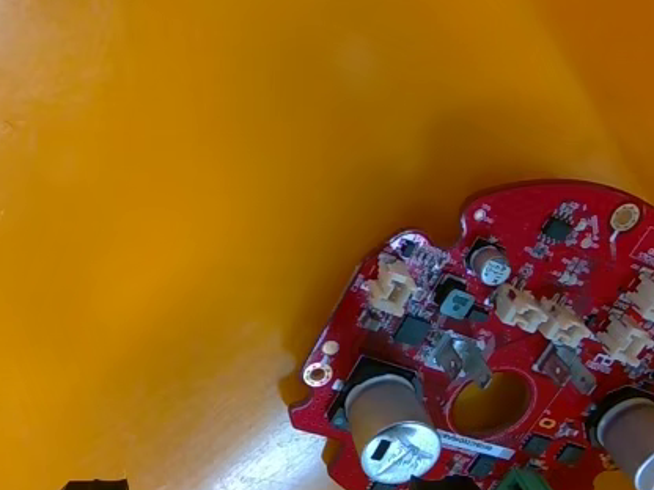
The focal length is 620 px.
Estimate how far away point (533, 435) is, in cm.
14.2
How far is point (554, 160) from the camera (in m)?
0.133
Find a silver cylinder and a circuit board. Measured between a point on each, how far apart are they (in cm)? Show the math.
Silver cylinder: at (390, 432), depth ≈ 11.5 cm
Circuit board: at (576, 296), depth ≈ 12.7 cm
Gap in the image plane ≈ 4.7 cm
Depth gap = 12.7 - 11.5 = 1.2 cm
Total distance = √(gap in the image plane² + depth gap²) = √(4.7² + 1.2²) = 4.9 cm
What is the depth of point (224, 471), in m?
0.138
